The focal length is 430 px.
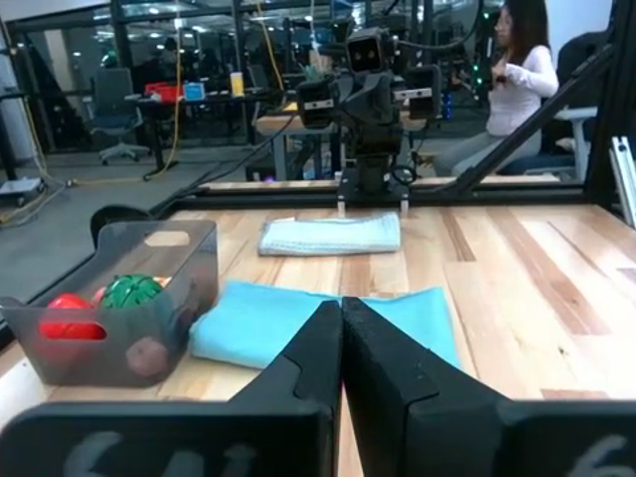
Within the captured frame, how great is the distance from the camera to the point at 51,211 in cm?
368.6

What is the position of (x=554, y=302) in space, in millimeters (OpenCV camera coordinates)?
(245, 67, 453)

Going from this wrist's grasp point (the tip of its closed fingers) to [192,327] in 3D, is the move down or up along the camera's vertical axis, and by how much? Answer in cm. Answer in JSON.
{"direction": "down", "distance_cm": 6.2}

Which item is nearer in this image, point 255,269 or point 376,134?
point 255,269

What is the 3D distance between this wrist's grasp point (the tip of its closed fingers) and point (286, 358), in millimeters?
39

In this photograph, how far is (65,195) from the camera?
13.354ft

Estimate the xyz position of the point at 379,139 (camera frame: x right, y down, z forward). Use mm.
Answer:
(99, -160, 704)

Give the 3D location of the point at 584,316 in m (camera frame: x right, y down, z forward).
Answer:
(0.261, 0.076, 0.428)

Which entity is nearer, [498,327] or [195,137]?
[498,327]

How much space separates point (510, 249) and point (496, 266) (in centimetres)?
6.0

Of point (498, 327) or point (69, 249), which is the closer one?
point (498, 327)

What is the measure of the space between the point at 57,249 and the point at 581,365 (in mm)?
3288

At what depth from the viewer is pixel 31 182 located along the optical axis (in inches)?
155.86

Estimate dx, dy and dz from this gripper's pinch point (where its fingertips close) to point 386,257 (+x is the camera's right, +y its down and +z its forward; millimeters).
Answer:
(84, 5, 463)

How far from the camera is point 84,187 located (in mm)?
4239

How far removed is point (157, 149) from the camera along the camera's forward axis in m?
4.356

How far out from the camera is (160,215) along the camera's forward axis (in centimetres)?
74.7

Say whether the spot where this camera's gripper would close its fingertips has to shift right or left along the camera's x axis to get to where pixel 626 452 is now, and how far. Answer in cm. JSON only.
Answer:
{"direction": "right", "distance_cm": 2.1}

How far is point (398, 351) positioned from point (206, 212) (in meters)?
0.743

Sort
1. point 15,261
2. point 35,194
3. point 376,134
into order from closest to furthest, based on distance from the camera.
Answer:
1. point 376,134
2. point 15,261
3. point 35,194

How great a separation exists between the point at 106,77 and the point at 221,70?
46.95 inches

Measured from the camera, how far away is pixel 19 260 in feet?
9.154

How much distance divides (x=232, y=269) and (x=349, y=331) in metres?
0.486

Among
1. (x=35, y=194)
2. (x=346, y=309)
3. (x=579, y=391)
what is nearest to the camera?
(x=346, y=309)

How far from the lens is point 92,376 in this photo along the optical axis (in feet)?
1.158

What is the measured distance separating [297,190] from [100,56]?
4.376 m

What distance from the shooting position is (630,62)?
0.642 m
